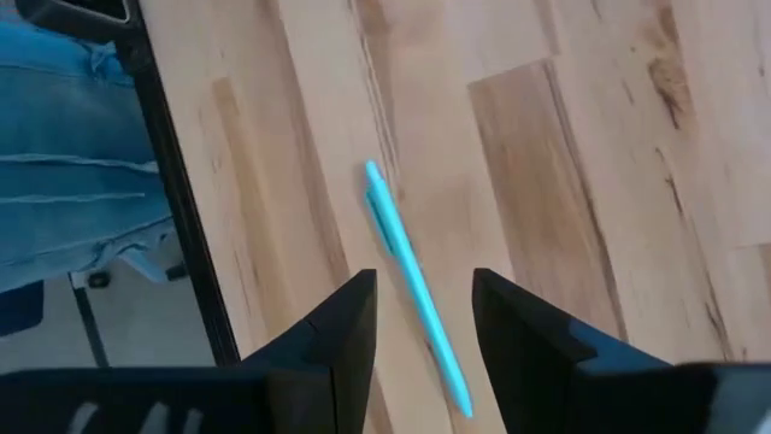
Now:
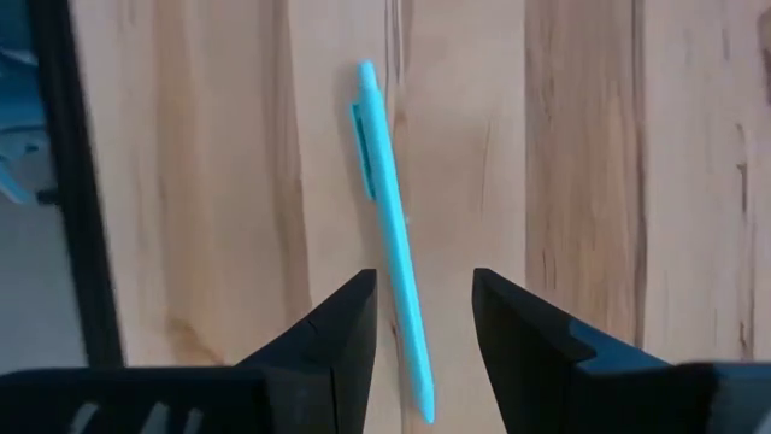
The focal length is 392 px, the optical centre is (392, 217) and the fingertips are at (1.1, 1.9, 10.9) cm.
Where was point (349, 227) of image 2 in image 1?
[381, 277]
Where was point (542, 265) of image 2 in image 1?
[529, 283]
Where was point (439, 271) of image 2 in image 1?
[454, 300]
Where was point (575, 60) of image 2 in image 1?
[516, 127]
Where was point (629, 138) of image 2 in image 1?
[572, 176]
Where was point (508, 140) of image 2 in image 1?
[481, 194]
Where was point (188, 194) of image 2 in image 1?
[272, 274]
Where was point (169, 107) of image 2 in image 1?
[250, 217]
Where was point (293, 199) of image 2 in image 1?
[340, 265]
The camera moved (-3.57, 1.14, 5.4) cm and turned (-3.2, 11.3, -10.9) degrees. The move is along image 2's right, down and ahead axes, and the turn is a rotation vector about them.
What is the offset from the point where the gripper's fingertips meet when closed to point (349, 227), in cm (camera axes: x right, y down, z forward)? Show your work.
Same point in image 1: (381, 277)
Lens distortion: small
With the camera's turn undone = (381, 277) rotated by (3.2, -11.3, 10.9) degrees = (294, 246)
Parallax in x = 294 - 349 = -55 px
Pixels from centre = 294 - 392 = -98 px
Depth = (focal length · move right - pixels from centre · move ahead) / parallax = (392 · (-3.57) - (-98) · 5.4) / (-55) = (-1399.44 - (-529.2)) / (-55) = -870.24 / (-55) = 15.8 cm
Right of the camera = (x - centre x) · depth / focal length = (349 - 392) · 15.8 / 392 = -1.7 cm
Down from the camera = (y - centre y) · depth / focal length = (227 - 217) · 15.8 / 392 = 0.4 cm
From the fingertips = (right, down, depth) - fingertips = (-1.7, 0.4, 15.8) - (1.1, 1.9, 10.9) = (-2.8, -1.5, 4.9) cm
Between the fingers? no
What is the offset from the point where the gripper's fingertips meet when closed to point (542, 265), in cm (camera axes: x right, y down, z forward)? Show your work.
Same point in image 1: (529, 283)
Lens distortion: small
With the camera's turn undone = (529, 283) rotated by (3.2, -11.3, 10.9) degrees = (435, 275)
Parallax in x = 435 - 542 = -107 px
Pixels from centre = 435 - 392 = 43 px
Depth = (focal length · move right - pixels from centre · move ahead) / parallax = (392 · (-3.57) - 43 · 5.4) / (-107) = (-1399.44 - 232.2) / (-107) = -1631.64 / (-107) = 15.2 cm
Right of the camera = (x - centre x) · depth / focal length = (542 - 392) · 15.2 / 392 = 5.8 cm
Down from the camera = (y - centre y) · depth / focal length = (265 - 217) · 15.2 / 392 = 1.9 cm
From the fingertips = (right, down, depth) - fingertips = (5.8, 1.9, 15.2) - (1.1, 1.9, 10.9) = (4.7, 0.0, 4.3) cm
Between the fingers? no
